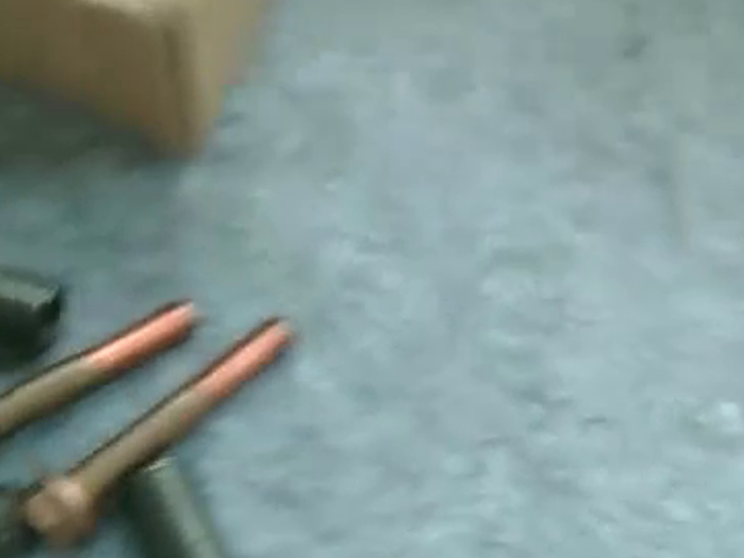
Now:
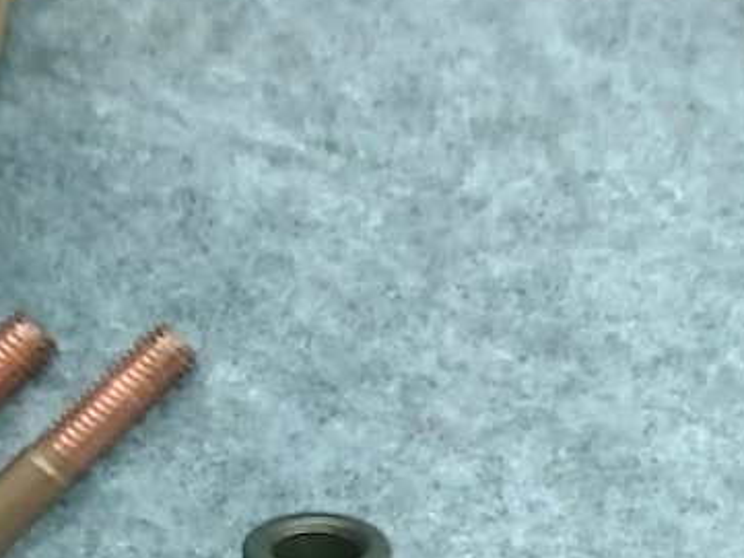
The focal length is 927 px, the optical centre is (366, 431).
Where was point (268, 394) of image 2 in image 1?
[335, 388]
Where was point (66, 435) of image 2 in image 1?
[200, 383]
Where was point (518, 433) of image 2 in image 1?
[496, 446]
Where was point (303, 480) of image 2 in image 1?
[347, 452]
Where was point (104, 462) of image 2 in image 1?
[216, 411]
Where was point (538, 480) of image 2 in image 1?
[505, 479]
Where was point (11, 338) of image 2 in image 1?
[174, 314]
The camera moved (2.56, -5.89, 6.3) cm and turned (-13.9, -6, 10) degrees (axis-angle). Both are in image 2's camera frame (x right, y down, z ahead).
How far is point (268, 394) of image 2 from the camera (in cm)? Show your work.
In image 1: (335, 388)
Lens distortion: small
With the camera's turn undone = (335, 388) rotated by (13.9, 6, -10) degrees = (405, 154)
Shift in y = 154 - 394 = -240 px
Pixels from centre = 154 - 431 = -277 px
Depth = (focal length * move down - pixels from centre * move ahead) / shift = (927 * (-5.89) - (-277) * 6.3) / (-240) = (-5460.03 - (-1745.1)) / (-240) = -3714.93 / (-240) = 15.5 cm
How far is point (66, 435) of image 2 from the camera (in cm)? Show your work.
In image 1: (200, 383)
Lens distortion: small
With the camera's turn undone = (200, 383) rotated by (13.9, 6, -10) degrees = (268, 176)
Shift in y = 176 - 435 = -259 px
Pixels from centre = 176 - 431 = -255 px
Depth = (focal length * move down - pixels from centre * move ahead) / shift = (927 * (-5.89) - (-255) * 6.3) / (-259) = (-5460.03 - (-1606.5)) / (-259) = -3853.53 / (-259) = 14.9 cm
